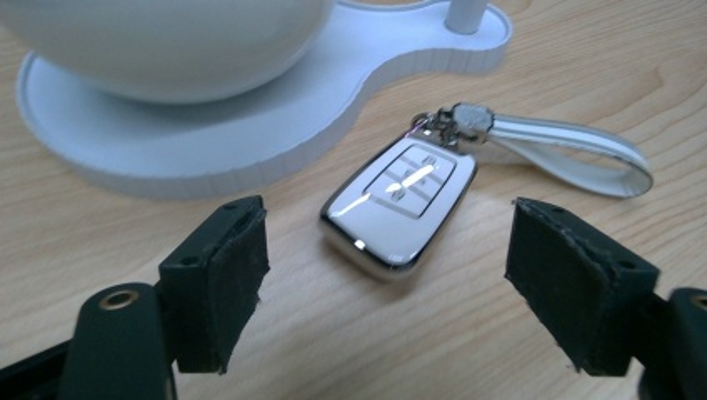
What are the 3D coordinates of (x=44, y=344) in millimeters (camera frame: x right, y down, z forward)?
(-103, 48, 120)

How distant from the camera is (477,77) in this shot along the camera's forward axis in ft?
0.682

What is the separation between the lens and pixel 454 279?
0.458 ft

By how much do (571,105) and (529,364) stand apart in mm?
145

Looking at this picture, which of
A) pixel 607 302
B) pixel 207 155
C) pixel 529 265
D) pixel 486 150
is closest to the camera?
pixel 607 302

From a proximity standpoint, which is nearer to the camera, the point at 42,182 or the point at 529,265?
the point at 529,265

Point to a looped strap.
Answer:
(576,154)

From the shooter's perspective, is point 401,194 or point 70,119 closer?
point 401,194

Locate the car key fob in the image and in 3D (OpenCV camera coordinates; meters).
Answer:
(399, 204), at (0.017, 0.001, 0.135)

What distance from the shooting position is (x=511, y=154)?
0.580 ft

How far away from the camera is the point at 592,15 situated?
0.251 meters

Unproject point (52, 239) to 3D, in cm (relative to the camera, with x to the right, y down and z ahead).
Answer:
(-11.8, 1.5, 14.1)

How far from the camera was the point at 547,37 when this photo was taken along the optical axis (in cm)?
23.4

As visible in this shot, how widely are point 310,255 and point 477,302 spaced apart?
0.066 meters

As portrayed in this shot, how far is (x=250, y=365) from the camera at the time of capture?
119 millimetres

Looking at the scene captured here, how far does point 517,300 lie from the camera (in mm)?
136

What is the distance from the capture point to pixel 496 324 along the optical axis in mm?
131

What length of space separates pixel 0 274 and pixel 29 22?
0.295ft

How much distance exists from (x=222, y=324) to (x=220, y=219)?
0.024 m
